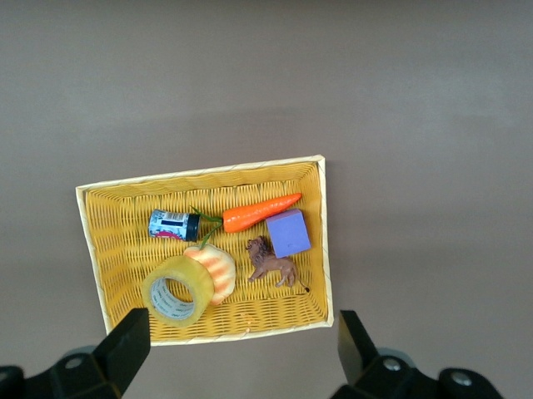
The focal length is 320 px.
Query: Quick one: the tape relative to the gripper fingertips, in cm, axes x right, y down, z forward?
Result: (-15.6, 13.0, 38.6)
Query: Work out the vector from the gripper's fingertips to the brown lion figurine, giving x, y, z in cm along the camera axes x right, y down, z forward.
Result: (0.5, 4.6, 38.9)
